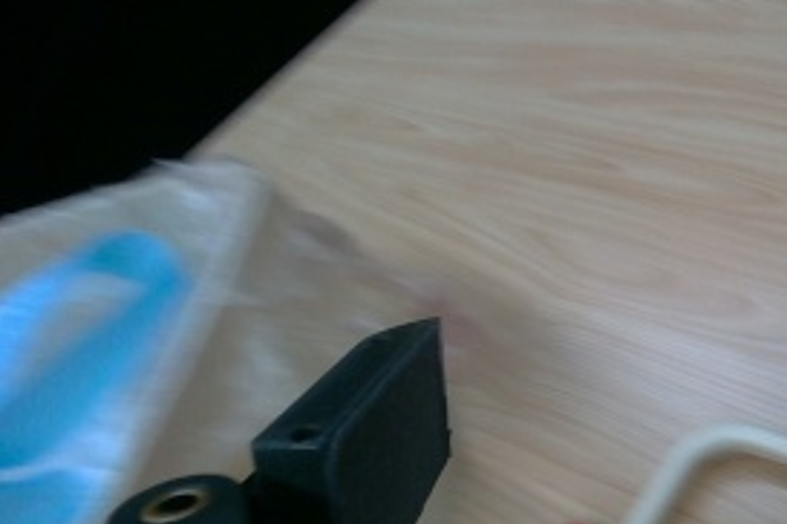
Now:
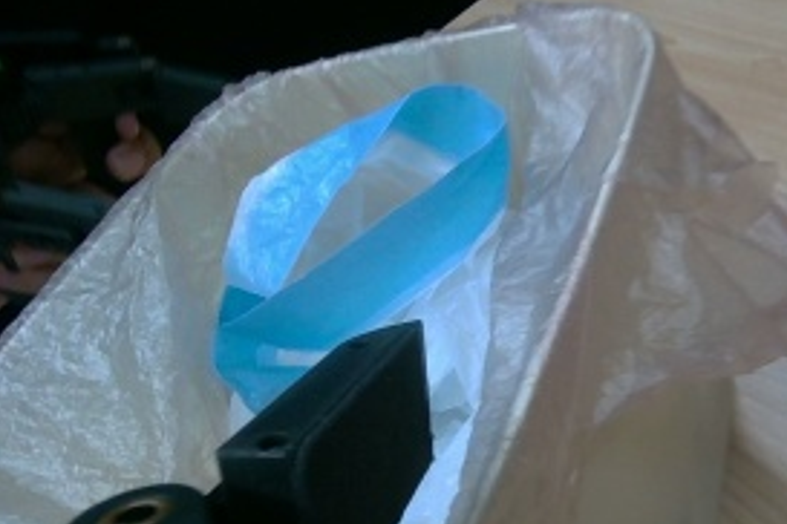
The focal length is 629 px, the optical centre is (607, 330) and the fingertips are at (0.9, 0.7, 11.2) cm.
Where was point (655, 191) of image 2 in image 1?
[247, 307]
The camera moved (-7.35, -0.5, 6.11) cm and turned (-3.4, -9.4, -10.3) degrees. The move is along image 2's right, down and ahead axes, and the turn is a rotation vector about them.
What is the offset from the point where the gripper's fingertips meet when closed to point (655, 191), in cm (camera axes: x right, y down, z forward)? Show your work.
Same point in image 1: (247, 307)
Lens distortion: small
Corrected for the turn = (247, 307) rotated by (3.4, 9.4, 10.3) degrees = (383, 222)
Disparity in x = 383 - 655 = -272 px
Pixels from centre = 383 - 607 = -224 px
Depth = (focal length * move right - pixels from centre * move ahead) / disparity = (629 * (-7.35) - (-224) * 6.11) / (-272) = (-4623.15 - (-1368.64)) / (-272) = -3254.51 / (-272) = 12.0 cm
Right of the camera = (x - centre x) * depth / focal length = (655 - 607) * 12.0 / 629 = 0.9 cm
Down from the camera = (y - centre y) * depth / focal length = (191 - 330) * 12.0 / 629 = -2.7 cm
Offset = (right, down, depth) - fingertips = (0.9, -2.7, 12.0) - (0.9, 0.7, 11.2) = (0.0, -3.4, 0.8) cm
Between the fingers? no
